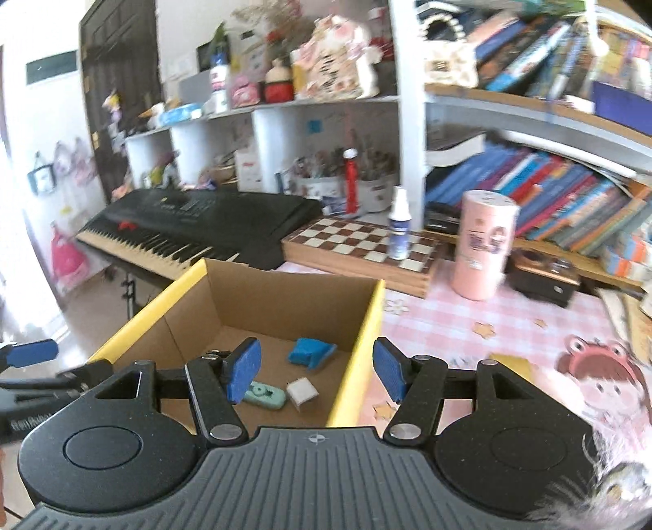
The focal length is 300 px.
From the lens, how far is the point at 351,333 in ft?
1.163

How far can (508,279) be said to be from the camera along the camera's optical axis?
0.476 m

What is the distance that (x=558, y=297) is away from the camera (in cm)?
39.2

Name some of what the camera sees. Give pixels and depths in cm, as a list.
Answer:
- pink checked cloth (509, 326): 38.1 cm
- pink canister (485, 245): 39.5 cm
- dark case (541, 277): 40.1 cm
- plug (302, 391): 30.3 cm
- blue block (310, 352): 35.5 cm
- teal case (265, 395): 31.2 cm

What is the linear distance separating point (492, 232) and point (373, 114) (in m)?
0.546

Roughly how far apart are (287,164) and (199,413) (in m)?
0.862

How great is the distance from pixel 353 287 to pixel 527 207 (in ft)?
1.470

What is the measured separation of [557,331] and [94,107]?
262.2 centimetres

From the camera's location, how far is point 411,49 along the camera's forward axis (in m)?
0.396

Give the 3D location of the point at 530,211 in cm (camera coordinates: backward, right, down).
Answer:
(-49.3, 43.7, -12.0)

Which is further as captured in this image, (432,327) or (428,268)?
(428,268)

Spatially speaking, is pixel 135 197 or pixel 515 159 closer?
pixel 515 159

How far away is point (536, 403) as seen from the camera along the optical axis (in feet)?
0.181

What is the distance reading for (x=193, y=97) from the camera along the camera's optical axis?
0.980 metres

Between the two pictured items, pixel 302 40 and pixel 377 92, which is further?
pixel 302 40

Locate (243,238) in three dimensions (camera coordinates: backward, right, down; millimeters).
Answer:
(-623, -147, -68)

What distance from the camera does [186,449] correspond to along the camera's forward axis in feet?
0.153

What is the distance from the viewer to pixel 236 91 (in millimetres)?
701
